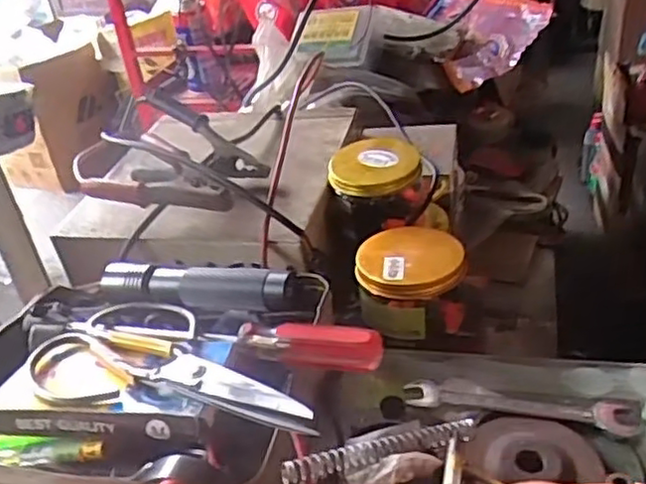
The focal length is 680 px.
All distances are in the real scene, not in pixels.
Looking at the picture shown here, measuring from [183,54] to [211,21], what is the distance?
0.712 feet

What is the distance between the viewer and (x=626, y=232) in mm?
1820

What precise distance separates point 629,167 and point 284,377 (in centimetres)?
210.7

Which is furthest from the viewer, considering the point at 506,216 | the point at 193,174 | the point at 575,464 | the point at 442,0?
the point at 442,0

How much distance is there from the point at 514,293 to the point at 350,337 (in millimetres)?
388

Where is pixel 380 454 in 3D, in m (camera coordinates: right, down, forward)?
(0.032, 0.120, 0.384)

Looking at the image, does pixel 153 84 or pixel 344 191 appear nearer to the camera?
pixel 344 191

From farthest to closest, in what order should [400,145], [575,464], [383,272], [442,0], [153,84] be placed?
[153,84], [442,0], [400,145], [383,272], [575,464]

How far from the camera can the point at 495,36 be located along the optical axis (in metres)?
1.055

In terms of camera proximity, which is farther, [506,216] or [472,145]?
[472,145]

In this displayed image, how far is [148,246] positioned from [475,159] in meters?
0.585

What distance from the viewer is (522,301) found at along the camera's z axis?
0.740 m

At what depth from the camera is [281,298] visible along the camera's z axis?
45.1cm

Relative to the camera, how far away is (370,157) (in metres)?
0.625

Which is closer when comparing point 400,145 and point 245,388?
point 245,388

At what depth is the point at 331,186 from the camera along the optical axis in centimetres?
61.7

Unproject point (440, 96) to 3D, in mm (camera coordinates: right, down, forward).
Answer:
(170, -211, 990)

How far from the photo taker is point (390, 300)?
51.6cm

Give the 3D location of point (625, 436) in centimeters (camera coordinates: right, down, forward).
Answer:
(19.2, 12.4, 43.2)

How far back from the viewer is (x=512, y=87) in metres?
1.230

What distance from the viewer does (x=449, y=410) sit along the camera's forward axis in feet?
1.502

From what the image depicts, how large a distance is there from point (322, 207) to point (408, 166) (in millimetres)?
84

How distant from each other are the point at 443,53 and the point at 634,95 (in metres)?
1.460
